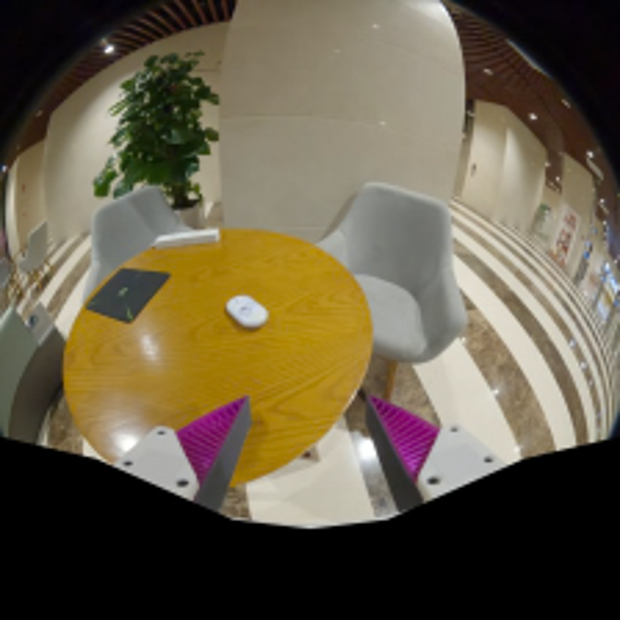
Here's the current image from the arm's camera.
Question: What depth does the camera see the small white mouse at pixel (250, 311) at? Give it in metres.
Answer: The depth is 0.470 metres.

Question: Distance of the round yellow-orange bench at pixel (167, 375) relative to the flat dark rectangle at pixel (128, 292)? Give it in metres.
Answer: Best guess: 0.333 metres.

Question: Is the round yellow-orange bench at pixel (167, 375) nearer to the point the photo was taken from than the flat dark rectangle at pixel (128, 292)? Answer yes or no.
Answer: yes

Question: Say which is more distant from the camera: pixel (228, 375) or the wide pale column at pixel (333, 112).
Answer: The wide pale column at pixel (333, 112).

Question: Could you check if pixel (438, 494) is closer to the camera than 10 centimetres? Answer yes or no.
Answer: yes

